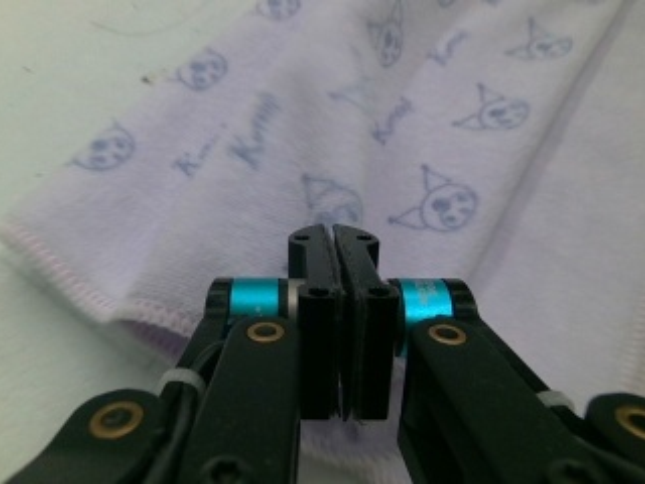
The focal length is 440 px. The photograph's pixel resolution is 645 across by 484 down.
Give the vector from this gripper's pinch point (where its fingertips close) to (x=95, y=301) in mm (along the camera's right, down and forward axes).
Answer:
(-63, 9, 2)

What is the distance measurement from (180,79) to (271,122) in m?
0.05

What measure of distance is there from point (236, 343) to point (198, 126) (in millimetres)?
126

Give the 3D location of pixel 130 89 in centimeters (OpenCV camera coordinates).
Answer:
(-8.7, -6.9, 19.1)

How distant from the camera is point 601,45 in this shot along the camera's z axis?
23.3cm

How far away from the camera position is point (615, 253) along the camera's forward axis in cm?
17.1

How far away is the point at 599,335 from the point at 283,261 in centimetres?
10.9

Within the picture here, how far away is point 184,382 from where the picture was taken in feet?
0.21

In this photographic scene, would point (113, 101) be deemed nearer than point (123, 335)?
No

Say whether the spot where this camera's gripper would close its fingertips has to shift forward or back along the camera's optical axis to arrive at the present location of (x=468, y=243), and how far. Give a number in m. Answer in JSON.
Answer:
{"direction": "forward", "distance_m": 0.047}

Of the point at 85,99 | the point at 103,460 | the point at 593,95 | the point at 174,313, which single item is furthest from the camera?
the point at 593,95

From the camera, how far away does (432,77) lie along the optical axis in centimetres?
20.6

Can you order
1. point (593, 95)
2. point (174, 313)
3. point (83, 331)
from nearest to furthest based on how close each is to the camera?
point (174, 313), point (83, 331), point (593, 95)

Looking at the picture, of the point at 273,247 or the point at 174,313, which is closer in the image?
the point at 174,313

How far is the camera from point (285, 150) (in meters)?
0.16

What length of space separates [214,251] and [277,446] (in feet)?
0.29

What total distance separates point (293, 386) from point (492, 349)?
0.104 feet

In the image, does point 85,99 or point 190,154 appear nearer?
point 190,154

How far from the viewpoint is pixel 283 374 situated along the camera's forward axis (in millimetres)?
62

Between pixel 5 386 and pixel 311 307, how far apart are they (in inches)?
4.34

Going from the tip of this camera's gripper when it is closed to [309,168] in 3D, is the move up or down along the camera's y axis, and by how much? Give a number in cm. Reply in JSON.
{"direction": "up", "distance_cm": 3.5}

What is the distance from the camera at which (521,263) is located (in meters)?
0.17

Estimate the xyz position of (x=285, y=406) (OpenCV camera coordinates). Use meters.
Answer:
(-0.005, 0.021, 0.057)

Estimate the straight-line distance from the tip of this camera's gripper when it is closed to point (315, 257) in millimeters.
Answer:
20

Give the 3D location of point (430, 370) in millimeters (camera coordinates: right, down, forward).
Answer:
(16, 19, 66)

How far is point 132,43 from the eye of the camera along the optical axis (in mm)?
207

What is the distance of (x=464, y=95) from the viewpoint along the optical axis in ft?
0.66
